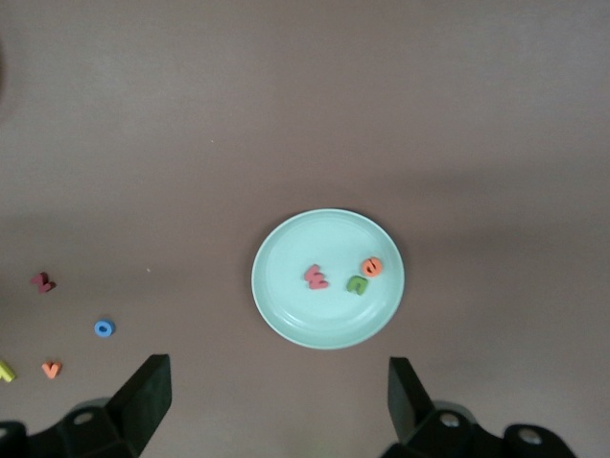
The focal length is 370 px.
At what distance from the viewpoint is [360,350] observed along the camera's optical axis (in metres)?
0.542

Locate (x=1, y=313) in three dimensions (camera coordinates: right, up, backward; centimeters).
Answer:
(-43.6, -12.1, -53.1)

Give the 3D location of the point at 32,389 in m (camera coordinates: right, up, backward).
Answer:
(-0.421, -0.247, -0.569)

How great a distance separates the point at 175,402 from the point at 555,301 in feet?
1.912

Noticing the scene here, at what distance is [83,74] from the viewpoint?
43.7cm

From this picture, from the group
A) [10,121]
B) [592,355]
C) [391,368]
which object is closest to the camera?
[391,368]

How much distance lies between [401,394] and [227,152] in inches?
15.35

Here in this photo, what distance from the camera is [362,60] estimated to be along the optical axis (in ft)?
1.409

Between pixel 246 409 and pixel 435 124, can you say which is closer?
pixel 435 124

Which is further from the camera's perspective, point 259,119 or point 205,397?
point 205,397

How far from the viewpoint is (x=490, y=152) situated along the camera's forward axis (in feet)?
1.501

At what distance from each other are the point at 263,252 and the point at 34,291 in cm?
33.7

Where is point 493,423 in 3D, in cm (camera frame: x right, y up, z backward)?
(29.7, -30.7, -57.7)

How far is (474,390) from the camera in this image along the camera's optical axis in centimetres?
55.9

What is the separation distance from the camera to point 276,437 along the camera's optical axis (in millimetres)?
590

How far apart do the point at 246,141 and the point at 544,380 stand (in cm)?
55.6

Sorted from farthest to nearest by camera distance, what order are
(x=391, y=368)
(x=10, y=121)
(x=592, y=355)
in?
1. (x=592, y=355)
2. (x=10, y=121)
3. (x=391, y=368)

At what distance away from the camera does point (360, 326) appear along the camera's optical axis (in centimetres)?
51.3

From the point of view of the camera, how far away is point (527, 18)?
0.415m

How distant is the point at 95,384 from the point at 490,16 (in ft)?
2.394

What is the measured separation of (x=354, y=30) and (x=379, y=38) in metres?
0.030

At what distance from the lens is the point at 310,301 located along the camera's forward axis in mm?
513

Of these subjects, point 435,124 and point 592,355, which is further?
point 592,355
